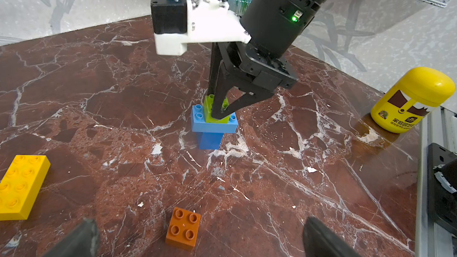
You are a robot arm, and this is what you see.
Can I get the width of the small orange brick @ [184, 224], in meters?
Approx. 0.031 meters.
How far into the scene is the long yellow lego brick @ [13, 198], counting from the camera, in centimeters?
Approx. 21.3 centimeters.
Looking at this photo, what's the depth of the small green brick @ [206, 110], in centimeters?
Approx. 28.2 centimeters.
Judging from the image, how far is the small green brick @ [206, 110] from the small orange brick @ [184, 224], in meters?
Approx. 0.134 meters.
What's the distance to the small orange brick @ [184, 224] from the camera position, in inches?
Approx. 8.9 inches.
